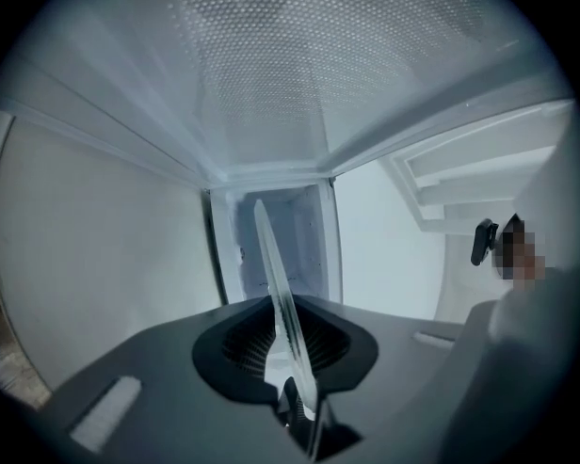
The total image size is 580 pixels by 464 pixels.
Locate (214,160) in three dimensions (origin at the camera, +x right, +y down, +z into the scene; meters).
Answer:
(-0.086, -0.082, 0.139)

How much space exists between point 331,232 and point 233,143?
0.732ft

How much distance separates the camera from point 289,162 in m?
0.18

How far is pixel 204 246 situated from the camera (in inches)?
9.15

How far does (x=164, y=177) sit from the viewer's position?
12.4 cm

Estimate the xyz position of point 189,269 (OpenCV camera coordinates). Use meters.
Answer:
(-0.139, 0.054, 0.169)

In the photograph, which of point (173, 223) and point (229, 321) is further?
point (173, 223)

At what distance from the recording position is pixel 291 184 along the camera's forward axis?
0.25 m

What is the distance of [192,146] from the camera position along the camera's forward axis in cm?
9.7

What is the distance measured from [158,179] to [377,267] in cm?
90.1

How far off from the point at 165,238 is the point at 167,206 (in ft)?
0.13

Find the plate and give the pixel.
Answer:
(278, 283)

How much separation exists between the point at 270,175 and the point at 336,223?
0.15m

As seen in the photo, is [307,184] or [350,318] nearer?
[350,318]

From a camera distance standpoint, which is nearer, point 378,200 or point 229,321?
point 229,321

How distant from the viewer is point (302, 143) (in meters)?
0.13

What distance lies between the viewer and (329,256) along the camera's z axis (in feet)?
0.90

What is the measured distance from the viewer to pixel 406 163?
2.523ft
